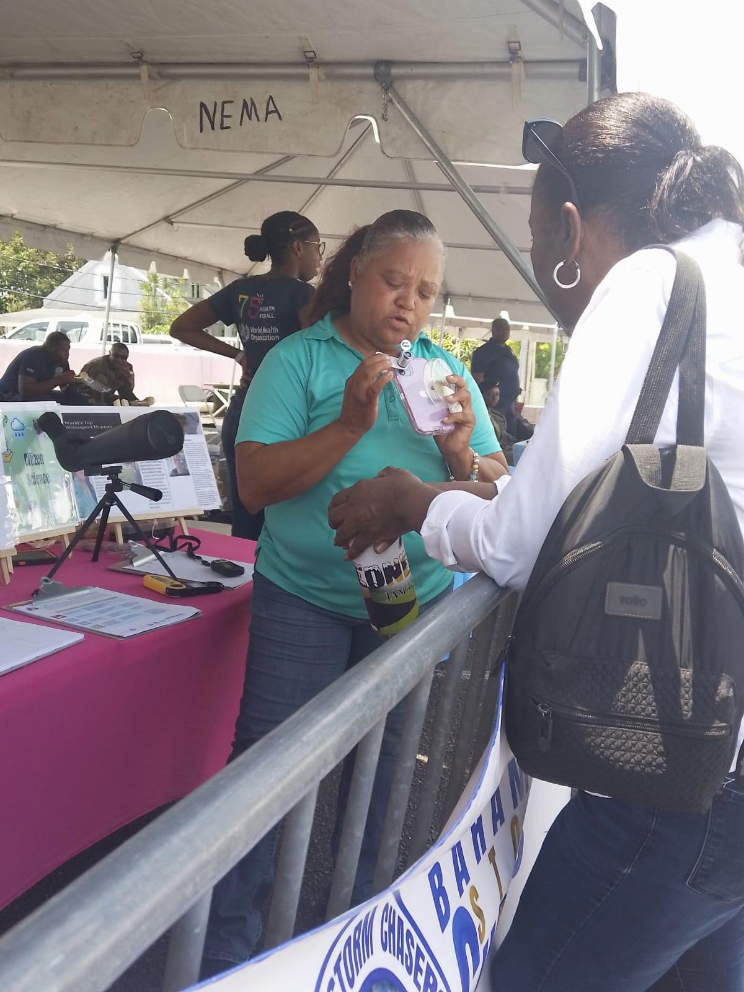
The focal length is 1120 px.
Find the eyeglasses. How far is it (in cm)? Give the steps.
Pixel: (543, 150)
Edge pixels: (528, 121), (580, 212)
Apparent span = √((580 - 528)² + (212 - 121)²) = 105 px
Physical span ≈ 13.1 cm
Distance from the camera = focal length · physical span / apparent span = 1120 · 13.1 / 105 = 139.7 cm
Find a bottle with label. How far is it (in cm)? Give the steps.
Pixel: (388, 588)
Edge pixels: (373, 548), (396, 633)
Apparent span = √((396 - 373)² + (633 - 548)²) = 88 px
Physical span ≈ 12.5 cm
Distance from the camera = focal length · physical span / apparent span = 1120 · 12.5 / 88 = 159.1 cm
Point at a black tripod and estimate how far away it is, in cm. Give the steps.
Pixel: (104, 514)
Edge pixels: (49, 580), (140, 485)
Apparent span = √((140 - 49)² + (580 - 485)²) = 132 px
Physical span ≈ 25.4 cm
Distance from the camera = focal length · physical span / apparent span = 1120 · 25.4 / 132 = 215.5 cm
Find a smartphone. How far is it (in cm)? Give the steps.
Pixel: (425, 393)
Edge pixels: (405, 352), (439, 434)
Apparent span = √((439 - 405)² + (434 - 352)²) = 89 px
Physical span ≈ 13.6 cm
Distance from the camera = focal length · physical span / apparent span = 1120 · 13.6 / 89 = 171.1 cm
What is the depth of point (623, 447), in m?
1.18
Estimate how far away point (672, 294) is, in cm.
119.5
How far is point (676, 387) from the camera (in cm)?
119.5
